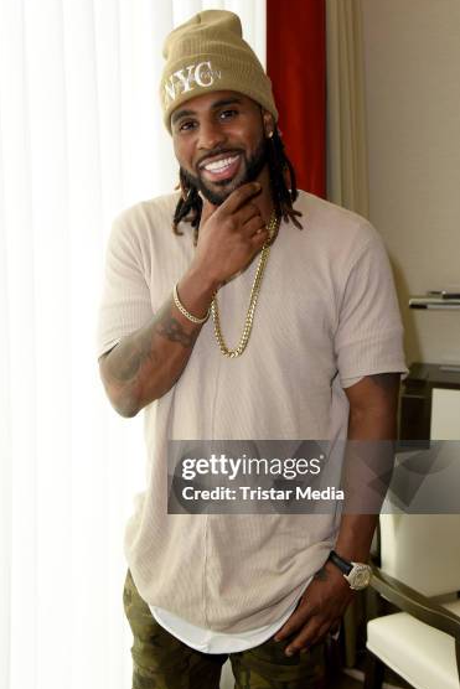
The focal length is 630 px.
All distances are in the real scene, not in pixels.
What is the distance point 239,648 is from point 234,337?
0.53 meters

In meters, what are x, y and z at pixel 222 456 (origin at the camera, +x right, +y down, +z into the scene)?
(-0.01, 0.19, 1.08)

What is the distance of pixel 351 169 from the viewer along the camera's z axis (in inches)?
98.2

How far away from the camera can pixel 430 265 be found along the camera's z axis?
2765 mm

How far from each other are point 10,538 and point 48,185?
2.59ft

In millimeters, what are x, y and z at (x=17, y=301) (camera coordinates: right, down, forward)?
(-466, -94, 1387)

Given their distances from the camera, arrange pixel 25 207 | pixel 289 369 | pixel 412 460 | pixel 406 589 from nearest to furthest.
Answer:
1. pixel 289 369
2. pixel 25 207
3. pixel 406 589
4. pixel 412 460

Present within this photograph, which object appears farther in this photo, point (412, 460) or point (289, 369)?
point (412, 460)

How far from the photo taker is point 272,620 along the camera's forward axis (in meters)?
1.07

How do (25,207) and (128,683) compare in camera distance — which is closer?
(25,207)

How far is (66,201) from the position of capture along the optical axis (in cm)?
147

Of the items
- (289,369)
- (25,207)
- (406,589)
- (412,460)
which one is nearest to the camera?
(289,369)

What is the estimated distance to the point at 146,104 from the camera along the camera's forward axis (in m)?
1.69

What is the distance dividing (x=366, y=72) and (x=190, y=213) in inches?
77.8

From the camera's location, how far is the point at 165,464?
3.66ft

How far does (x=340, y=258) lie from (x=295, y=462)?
14.3 inches

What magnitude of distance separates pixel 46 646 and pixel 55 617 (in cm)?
7

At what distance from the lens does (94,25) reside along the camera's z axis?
152cm

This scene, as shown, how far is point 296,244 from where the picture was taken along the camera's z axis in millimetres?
1135

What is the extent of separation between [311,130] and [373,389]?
1420 millimetres

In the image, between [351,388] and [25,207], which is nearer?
[351,388]

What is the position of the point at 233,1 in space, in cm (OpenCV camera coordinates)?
(1, -108, 200)

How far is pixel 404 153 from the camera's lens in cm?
276
